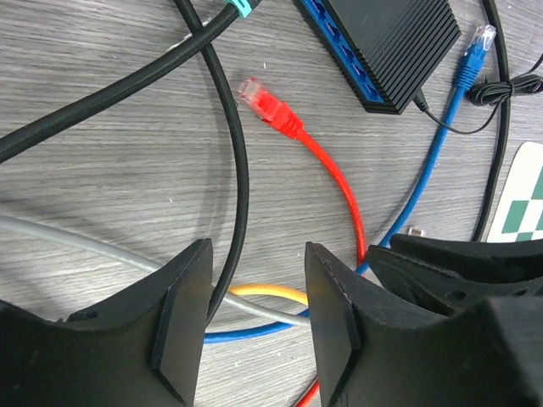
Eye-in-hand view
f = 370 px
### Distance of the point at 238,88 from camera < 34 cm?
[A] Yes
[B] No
A

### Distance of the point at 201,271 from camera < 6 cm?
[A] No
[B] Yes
A

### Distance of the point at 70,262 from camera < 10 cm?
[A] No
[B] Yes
A

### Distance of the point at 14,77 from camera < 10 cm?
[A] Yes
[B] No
B

